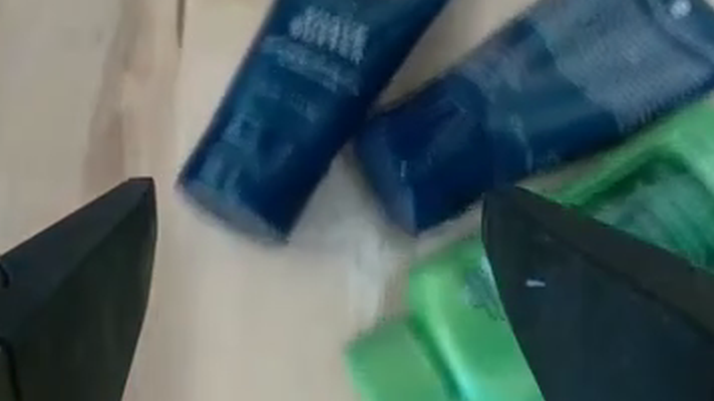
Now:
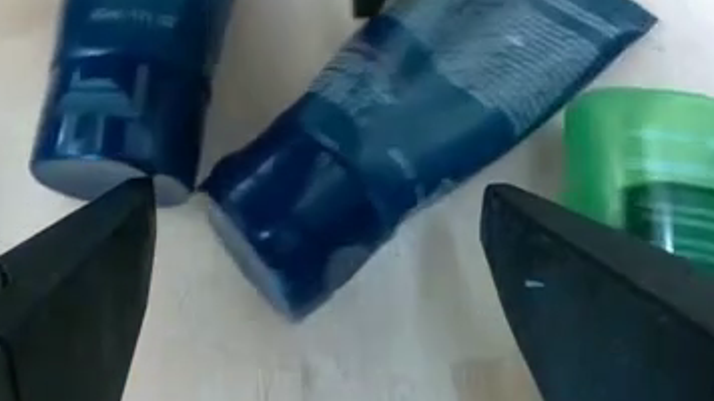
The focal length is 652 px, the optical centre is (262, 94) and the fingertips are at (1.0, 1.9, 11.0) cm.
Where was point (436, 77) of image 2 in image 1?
[557, 75]
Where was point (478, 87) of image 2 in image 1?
[591, 88]
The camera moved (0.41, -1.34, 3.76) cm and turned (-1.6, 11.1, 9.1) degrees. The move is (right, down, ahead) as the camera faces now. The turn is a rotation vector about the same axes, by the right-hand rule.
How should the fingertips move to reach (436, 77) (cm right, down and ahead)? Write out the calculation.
Same point in image 1: (557, 75)
Lens distortion: small
With the camera's turn undone = (557, 75) rotated by (1.6, -11.1, -9.1) degrees = (409, 25)
Disparity in y = 25 − 77 = -52 px
Pixels from centre = 25 − 94 = -69 px
Depth = (focal length × move down − pixels from centre × move ahead) ÷ disparity = (652 × (-1.34) − (-69) × 3.76) ÷ (-52) = (-873.68 − (-259.44)) ÷ (-52) = -614.24 ÷ (-52) = 11.8 cm
Right of the camera = (x − centre x) × depth ÷ focal length = (436 − 262) × 11.8 ÷ 652 = 3.1 cm
Down from the camera = (y − centre y) × depth ÷ focal length = (77 − 94) × 11.8 ÷ 652 = -0.3 cm
From the fingertips = (right, down, depth) − fingertips = (3.1, -0.3, 11.8) − (1.0, 1.9, 11.0) = (2.1, -2.2, 0.8) cm
Between the fingers? no
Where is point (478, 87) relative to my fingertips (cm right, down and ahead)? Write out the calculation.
Same point in image 1: (591, 88)
Lens distortion: small
With the camera's turn undone = (591, 88) rotated by (1.6, -11.1, -9.1) degrees = (440, 32)
Disparity in y = 32 − 87 = -55 px
Pixels from centre = 32 − 94 = -62 px
Depth = (focal length × move down − pixels from centre × move ahead) ÷ disparity = (652 × (-1.34) − (-62) × 3.76) ÷ (-55) = (-873.68 − (-233.12)) ÷ (-55) = -640.56 ÷ (-55) = 11.6 cm
Right of the camera = (x − centre x) × depth ÷ focal length = (478 − 262) × 11.6 ÷ 652 = 3.8 cm
Down from the camera = (y − centre y) × depth ÷ focal length = (87 − 94) × 11.6 ÷ 652 = -0.1 cm
From the fingertips = (right, down, depth) − fingertips = (3.8, -0.1, 11.6) − (1.0, 1.9, 11.0) = (2.8, -2.0, 0.6) cm
Between the fingers? maybe
